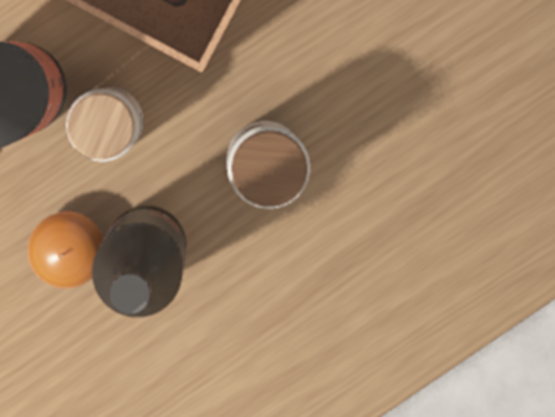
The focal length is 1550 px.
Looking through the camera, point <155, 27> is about 1.46 meters away.
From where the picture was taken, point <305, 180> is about 1.34 meters away.
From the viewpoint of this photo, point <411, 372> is 1.50 meters away.
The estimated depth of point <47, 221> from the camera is 1.43 meters.
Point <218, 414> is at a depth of 1.50 meters.
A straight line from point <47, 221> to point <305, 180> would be 0.25 meters long.
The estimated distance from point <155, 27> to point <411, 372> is 0.41 meters.
